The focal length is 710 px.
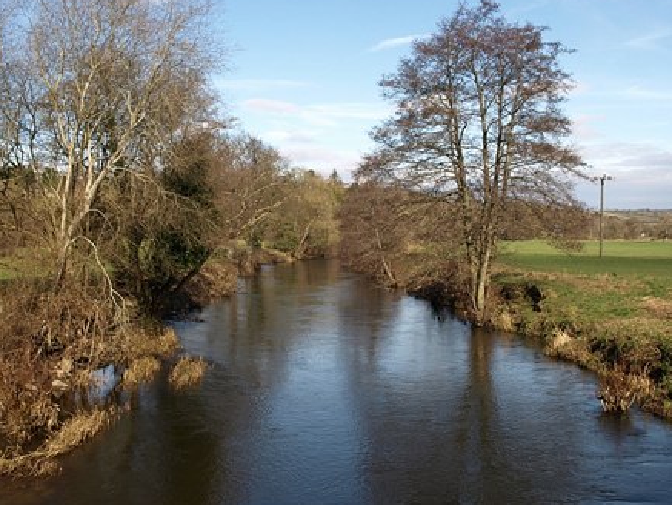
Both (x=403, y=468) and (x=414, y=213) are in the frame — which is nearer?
(x=403, y=468)

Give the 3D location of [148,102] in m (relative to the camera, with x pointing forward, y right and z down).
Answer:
(21.13, -5.55, -4.43)

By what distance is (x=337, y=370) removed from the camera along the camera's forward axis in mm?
20614

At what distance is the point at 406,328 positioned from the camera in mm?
28817

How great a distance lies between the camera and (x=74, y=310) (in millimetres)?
17366

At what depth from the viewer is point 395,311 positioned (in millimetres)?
34435

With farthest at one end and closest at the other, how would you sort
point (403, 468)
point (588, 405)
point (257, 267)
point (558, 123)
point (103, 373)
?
point (257, 267)
point (558, 123)
point (103, 373)
point (588, 405)
point (403, 468)

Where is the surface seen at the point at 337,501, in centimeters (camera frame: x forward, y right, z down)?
(1110, 2, 392)

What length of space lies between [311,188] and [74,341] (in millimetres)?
63280

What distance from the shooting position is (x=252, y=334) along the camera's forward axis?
86.8 feet

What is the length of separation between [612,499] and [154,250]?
60.2 ft

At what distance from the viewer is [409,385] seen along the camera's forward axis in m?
18.9

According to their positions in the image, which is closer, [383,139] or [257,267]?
[383,139]

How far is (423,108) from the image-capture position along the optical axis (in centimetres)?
2855

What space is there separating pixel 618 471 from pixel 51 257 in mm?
14967

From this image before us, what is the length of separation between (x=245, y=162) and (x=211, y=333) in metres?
17.6

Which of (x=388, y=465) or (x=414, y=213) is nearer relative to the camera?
(x=388, y=465)

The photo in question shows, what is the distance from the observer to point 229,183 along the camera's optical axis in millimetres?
31970

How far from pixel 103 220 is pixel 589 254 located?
175 ft

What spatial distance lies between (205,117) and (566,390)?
15.0 m

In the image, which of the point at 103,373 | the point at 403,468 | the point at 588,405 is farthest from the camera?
the point at 103,373

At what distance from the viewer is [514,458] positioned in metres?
13.1

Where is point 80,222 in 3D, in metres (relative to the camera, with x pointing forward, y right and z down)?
(20.68, -7.42, -0.87)
